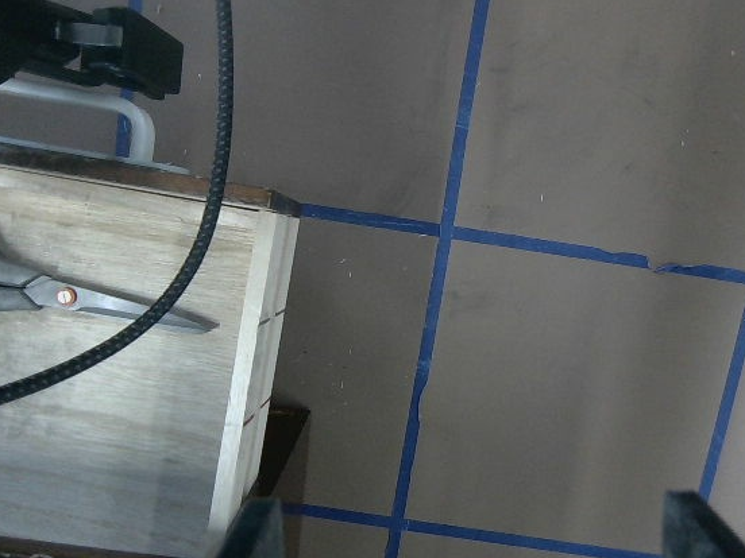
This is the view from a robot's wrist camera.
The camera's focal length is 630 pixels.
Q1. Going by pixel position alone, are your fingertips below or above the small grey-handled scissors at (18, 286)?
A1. below

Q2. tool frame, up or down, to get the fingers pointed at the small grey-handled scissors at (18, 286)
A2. up

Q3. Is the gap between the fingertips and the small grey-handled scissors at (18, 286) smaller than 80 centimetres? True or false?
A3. true

